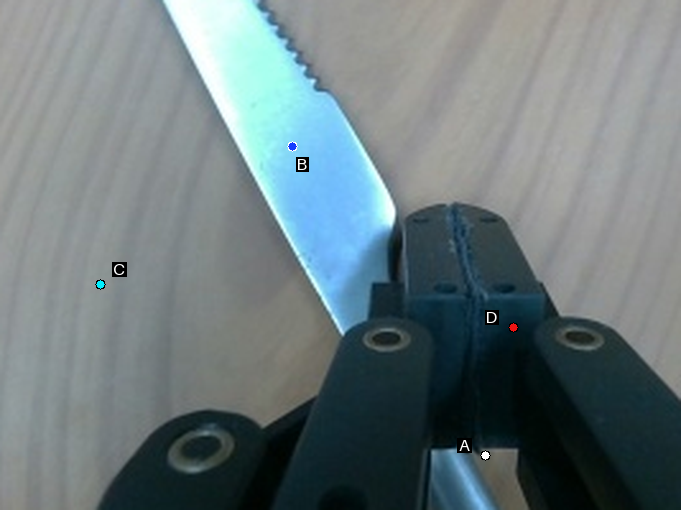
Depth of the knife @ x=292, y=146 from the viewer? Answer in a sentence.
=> Its depth is about 11.0 centimeters.
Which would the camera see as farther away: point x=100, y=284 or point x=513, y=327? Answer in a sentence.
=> Point x=100, y=284 is further away.
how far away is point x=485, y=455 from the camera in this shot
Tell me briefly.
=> About 9.6 centimeters from the camera.
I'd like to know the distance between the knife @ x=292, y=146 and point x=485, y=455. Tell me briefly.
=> roughly 6.8 centimeters
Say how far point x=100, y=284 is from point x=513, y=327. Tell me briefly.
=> roughly 8.0 centimeters
